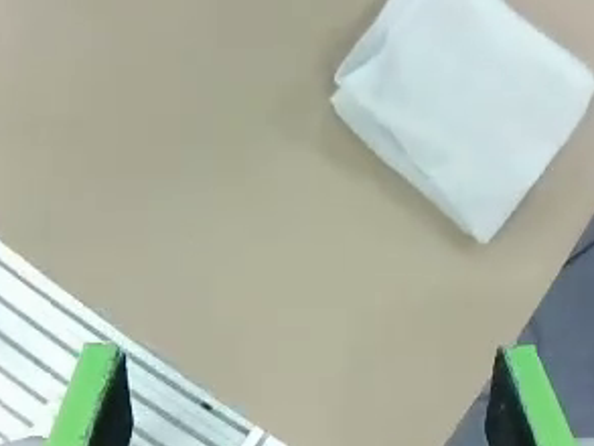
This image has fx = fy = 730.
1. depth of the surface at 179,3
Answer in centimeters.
57.2 centimeters
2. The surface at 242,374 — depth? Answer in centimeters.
57.6 centimeters
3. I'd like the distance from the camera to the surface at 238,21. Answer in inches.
22.7 inches
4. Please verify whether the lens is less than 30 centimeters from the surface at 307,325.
no
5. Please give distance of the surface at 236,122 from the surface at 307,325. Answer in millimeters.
170 millimeters
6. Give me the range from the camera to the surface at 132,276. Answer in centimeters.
56.9 centimeters
